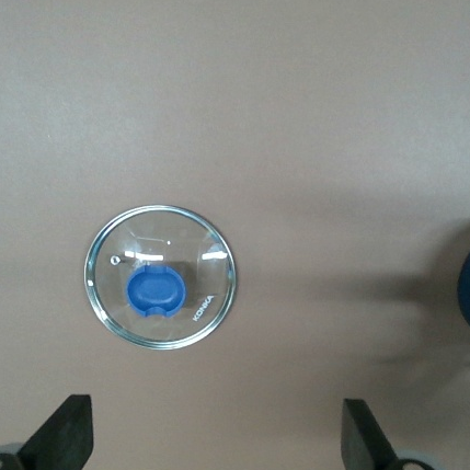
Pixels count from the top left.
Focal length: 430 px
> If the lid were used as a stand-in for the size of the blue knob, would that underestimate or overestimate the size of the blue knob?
Overestimate
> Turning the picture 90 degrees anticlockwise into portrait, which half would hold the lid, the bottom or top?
Bottom
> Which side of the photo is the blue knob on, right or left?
Left
